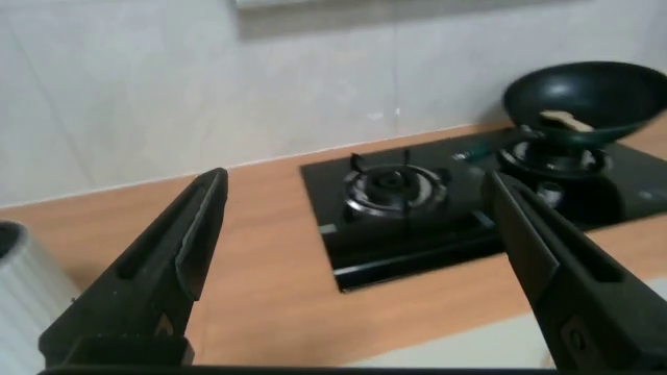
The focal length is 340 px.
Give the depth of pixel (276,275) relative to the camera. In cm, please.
50.6 centimeters

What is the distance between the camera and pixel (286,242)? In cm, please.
56.4 centimeters

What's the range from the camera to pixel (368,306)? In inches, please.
17.9 inches

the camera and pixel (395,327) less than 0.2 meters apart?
No

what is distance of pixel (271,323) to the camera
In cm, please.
44.0 centimeters

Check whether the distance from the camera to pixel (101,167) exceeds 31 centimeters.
Yes

